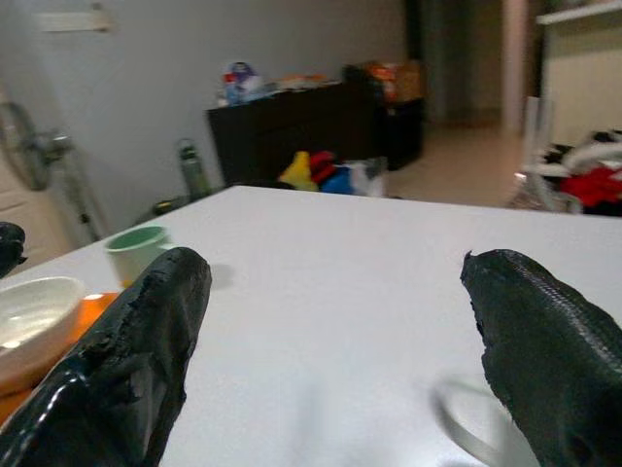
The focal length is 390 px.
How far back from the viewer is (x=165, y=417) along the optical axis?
0.07 metres

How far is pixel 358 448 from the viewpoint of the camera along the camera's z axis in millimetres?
261

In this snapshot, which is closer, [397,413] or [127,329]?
[127,329]

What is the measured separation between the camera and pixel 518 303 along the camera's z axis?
0.08 meters

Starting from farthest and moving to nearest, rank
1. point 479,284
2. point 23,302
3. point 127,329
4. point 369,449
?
1. point 23,302
2. point 369,449
3. point 479,284
4. point 127,329

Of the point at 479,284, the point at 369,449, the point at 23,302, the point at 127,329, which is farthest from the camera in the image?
the point at 23,302

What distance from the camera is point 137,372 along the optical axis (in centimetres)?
6.3

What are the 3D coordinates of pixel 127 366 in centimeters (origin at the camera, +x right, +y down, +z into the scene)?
(-2.9, 2.1, 6.2)

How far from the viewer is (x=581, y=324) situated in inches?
2.60

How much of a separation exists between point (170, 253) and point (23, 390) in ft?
1.27

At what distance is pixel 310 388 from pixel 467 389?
0.12m

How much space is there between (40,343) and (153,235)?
195 mm

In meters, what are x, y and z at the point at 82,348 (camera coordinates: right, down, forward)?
(-0.035, 0.018, 0.061)

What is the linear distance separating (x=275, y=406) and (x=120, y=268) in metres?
0.28

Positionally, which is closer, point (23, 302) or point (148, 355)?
point (148, 355)

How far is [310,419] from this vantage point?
290 millimetres

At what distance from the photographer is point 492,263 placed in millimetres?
86

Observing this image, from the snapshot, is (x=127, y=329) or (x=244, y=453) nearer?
(x=127, y=329)

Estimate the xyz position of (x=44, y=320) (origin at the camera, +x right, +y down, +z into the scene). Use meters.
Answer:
(-0.289, 0.098, 0.429)

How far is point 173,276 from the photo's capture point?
8.1 cm

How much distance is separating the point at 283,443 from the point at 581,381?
255 millimetres

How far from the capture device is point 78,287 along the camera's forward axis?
0.43 metres

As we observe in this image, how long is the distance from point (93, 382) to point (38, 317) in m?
0.46
